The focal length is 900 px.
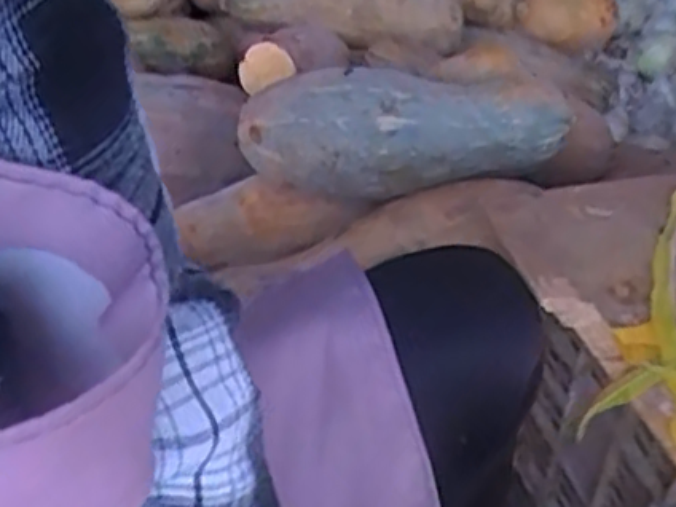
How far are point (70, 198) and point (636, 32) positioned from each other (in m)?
1.54

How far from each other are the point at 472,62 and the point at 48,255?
84.3cm

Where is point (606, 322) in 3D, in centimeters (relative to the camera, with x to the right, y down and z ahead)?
(18.3, 4.7, 61.1)

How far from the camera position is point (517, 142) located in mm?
889

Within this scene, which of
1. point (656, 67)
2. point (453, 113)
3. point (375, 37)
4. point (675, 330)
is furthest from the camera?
point (656, 67)

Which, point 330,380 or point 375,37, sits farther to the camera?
point 375,37

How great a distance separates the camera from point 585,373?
745mm

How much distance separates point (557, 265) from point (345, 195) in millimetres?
318

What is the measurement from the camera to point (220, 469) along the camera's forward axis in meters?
0.27

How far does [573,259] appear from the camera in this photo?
0.65 metres

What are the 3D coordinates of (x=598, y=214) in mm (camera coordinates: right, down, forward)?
(203, -30, 696)

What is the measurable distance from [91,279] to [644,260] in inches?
20.83

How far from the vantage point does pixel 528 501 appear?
0.90 m

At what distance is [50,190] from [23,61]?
30 mm

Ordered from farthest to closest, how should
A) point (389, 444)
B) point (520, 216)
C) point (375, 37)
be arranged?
point (375, 37), point (520, 216), point (389, 444)

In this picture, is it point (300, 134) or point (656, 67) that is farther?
point (656, 67)

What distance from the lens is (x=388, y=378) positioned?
441mm

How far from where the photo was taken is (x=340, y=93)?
2.924 feet

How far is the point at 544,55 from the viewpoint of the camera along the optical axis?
1365 millimetres

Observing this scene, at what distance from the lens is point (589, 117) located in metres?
1.10

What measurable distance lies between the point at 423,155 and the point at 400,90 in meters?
0.07

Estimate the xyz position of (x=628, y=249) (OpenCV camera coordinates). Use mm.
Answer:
(218, -3, 669)

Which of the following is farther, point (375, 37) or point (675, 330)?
point (375, 37)
